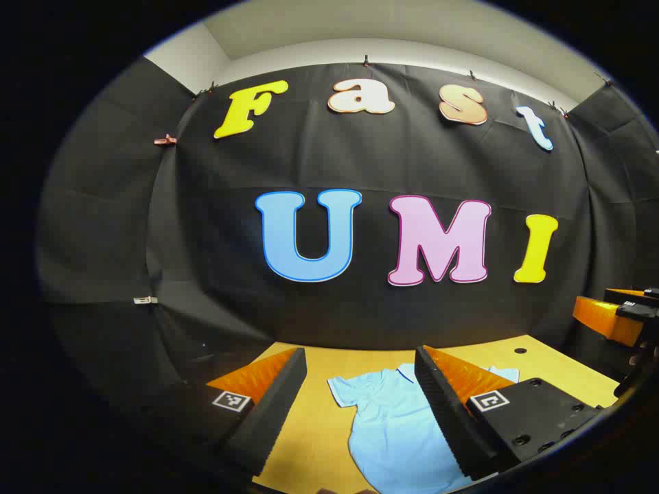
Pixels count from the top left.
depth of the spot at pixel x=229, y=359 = 71.6 cm.
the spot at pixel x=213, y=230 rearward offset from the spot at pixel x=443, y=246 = 10.4 cm.
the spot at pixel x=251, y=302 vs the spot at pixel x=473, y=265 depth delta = 11.7 cm.
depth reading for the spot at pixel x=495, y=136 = 55.8 cm.
